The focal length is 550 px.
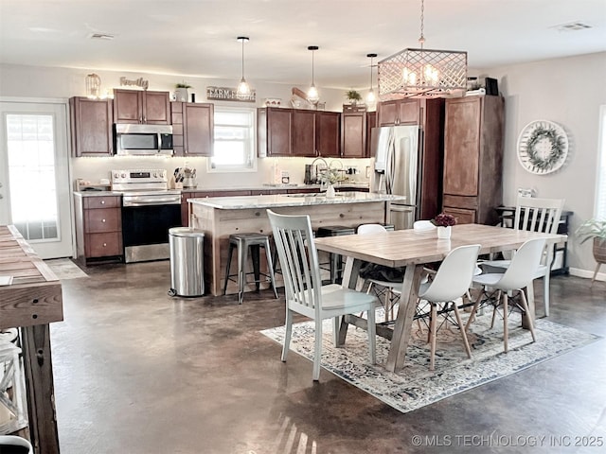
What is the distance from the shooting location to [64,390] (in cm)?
330

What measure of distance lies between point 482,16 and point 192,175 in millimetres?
4683

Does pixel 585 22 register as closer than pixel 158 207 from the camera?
Yes

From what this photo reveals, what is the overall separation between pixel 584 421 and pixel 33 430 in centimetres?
266

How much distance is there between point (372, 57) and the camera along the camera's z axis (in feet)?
21.4

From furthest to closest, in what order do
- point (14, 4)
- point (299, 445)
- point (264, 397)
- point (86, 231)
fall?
1. point (86, 231)
2. point (14, 4)
3. point (264, 397)
4. point (299, 445)

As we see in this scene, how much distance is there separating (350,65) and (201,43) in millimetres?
2203

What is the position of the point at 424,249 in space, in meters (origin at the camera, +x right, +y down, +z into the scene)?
(0.83, 0.15, 3.78)

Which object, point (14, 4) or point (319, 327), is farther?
point (14, 4)

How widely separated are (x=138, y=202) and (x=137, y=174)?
432 millimetres

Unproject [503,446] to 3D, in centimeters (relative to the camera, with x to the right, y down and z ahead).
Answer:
(97, 106, 268)

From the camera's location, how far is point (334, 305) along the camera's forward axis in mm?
3484

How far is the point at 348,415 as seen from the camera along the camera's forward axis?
299 centimetres

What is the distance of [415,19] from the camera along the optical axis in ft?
15.4

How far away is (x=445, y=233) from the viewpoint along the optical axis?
422 centimetres

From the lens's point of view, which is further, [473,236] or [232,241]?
[232,241]

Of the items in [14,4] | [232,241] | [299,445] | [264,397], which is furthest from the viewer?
[232,241]

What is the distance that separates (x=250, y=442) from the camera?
2.70 meters

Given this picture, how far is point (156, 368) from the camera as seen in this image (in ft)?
12.0

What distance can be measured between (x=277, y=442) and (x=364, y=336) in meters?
1.73

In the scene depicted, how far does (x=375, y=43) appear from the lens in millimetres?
5738

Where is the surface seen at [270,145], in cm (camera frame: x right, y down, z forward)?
(-51, -127, 861)

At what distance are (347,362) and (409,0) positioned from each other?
2.69 metres
